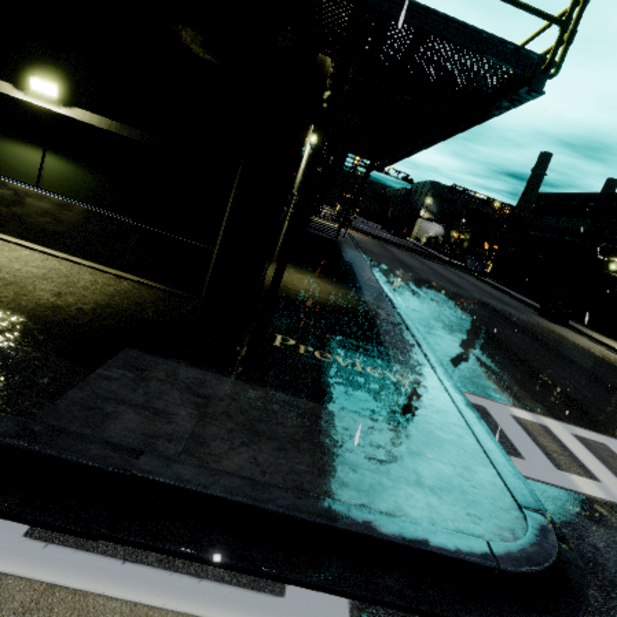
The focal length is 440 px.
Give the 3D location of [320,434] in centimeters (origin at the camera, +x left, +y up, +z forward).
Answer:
(-18, -148, 521)

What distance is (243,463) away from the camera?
4.30 meters

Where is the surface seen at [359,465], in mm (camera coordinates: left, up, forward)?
(-585, -1713, 4844)

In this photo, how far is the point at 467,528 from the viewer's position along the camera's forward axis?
4.34 metres

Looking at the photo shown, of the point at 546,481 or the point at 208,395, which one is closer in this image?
the point at 208,395

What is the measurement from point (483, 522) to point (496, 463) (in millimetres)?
1492

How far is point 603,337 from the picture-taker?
28313mm

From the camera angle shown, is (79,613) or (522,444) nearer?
(79,613)

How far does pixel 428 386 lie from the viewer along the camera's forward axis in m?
7.91

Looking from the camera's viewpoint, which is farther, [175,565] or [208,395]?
[208,395]

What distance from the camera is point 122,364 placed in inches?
213

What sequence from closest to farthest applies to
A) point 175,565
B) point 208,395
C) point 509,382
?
point 175,565
point 208,395
point 509,382

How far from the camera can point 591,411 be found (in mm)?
10774

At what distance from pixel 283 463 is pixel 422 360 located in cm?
563

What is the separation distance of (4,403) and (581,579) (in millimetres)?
6231

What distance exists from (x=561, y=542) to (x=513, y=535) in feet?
3.27

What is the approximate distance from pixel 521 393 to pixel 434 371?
3082 mm

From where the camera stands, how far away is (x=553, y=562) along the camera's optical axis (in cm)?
419

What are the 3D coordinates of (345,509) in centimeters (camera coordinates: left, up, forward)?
(-36, -182, 406)

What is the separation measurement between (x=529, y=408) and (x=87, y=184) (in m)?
10.2

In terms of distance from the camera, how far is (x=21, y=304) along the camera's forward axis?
21.9 ft

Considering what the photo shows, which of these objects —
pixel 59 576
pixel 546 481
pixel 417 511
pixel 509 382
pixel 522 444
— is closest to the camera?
pixel 59 576

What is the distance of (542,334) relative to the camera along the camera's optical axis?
70.5 ft
